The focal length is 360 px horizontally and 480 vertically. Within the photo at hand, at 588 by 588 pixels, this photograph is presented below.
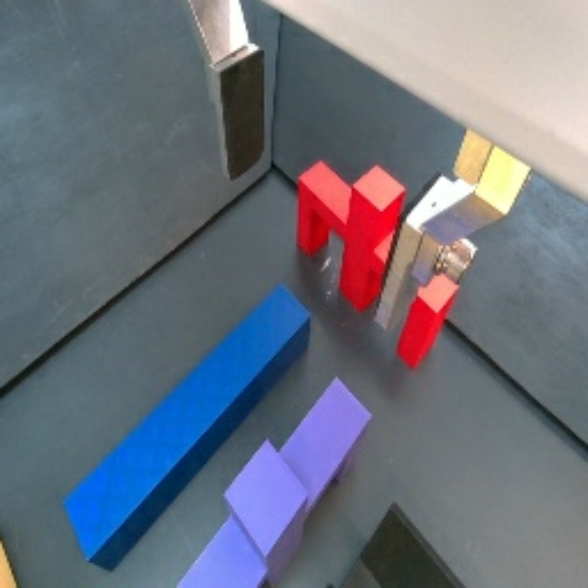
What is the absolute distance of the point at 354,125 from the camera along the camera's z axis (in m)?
0.387

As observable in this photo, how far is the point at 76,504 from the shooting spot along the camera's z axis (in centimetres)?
23.4

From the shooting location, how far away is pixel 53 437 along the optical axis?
0.959ft

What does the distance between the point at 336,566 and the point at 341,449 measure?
0.254 ft

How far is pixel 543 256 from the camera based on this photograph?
0.296m

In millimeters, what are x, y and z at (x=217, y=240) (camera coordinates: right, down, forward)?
(-76, -46, 394)

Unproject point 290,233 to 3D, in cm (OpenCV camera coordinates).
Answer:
(0.4, -5.2, 39.8)

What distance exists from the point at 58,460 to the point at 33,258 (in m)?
0.132

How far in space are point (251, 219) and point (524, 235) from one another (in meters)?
0.265

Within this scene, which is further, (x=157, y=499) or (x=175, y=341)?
(x=175, y=341)

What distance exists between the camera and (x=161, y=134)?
366 millimetres

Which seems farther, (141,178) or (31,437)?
(141,178)

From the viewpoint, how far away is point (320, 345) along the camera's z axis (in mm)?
333

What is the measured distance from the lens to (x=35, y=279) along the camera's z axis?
0.313m

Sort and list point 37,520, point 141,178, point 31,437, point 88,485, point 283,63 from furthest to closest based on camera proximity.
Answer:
point 283,63, point 141,178, point 31,437, point 37,520, point 88,485

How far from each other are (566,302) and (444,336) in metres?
0.095

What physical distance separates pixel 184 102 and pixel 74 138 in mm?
112

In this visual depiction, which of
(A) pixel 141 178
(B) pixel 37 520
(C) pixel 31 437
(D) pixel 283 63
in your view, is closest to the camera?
(B) pixel 37 520

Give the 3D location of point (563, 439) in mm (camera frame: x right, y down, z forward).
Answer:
(227, 88, 292)

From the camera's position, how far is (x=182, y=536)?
0.259m

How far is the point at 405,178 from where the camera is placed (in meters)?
0.363

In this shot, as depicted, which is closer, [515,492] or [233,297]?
[515,492]

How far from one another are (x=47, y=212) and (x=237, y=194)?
0.189m
